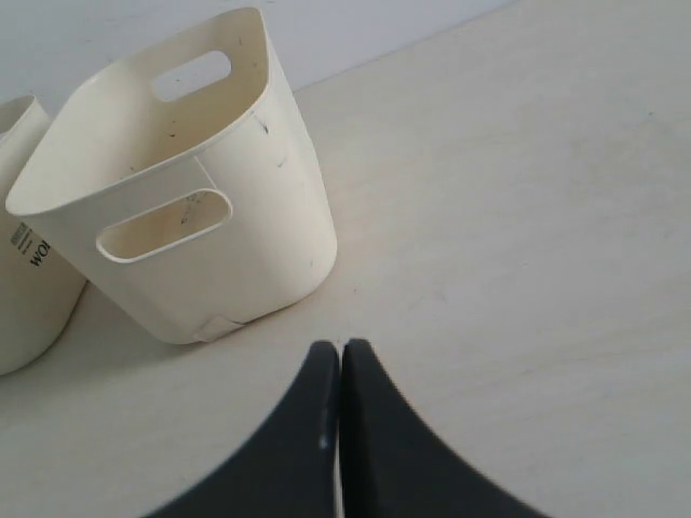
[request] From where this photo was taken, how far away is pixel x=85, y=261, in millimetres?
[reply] About 305 millimetres
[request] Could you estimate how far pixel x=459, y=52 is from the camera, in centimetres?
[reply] About 56.0 centimetres
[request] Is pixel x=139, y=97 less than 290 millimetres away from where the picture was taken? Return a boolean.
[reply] False
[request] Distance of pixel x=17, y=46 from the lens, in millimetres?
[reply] About 593 millimetres
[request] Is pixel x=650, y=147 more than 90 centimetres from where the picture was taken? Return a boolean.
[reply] False
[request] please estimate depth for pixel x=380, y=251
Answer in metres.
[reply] About 0.377 metres
